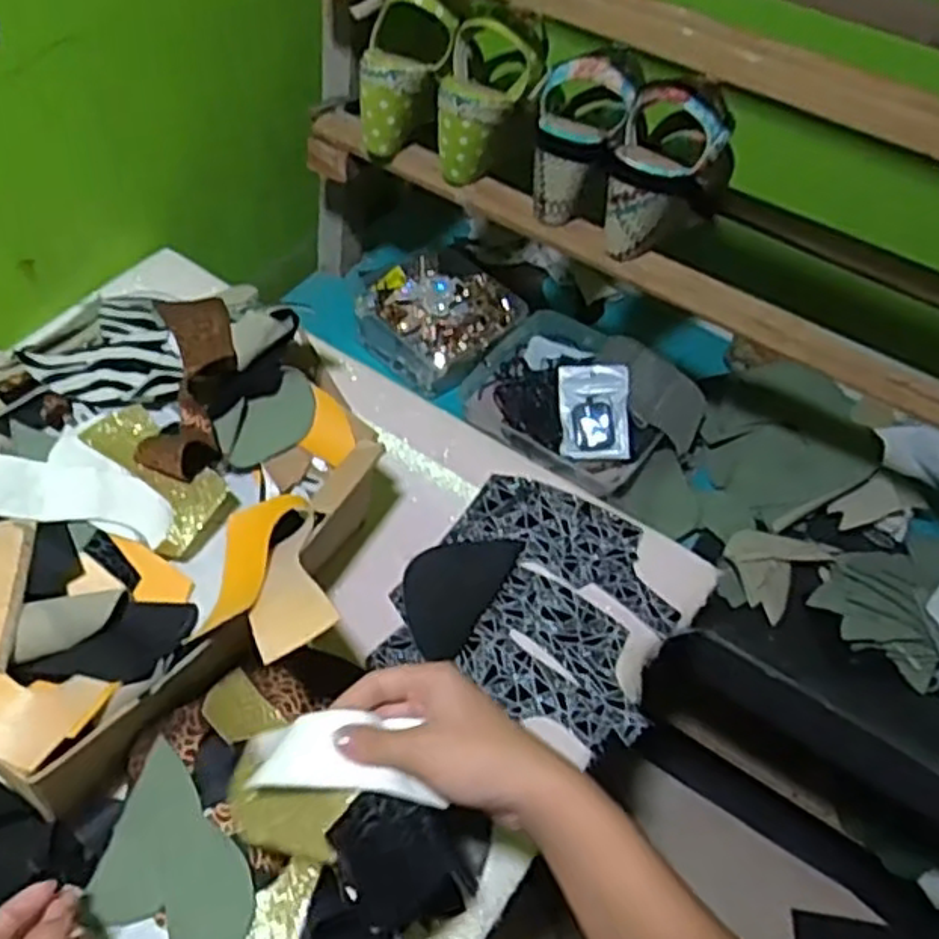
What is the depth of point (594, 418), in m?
0.864
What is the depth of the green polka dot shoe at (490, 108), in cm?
76.0
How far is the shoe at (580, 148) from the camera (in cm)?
73.3
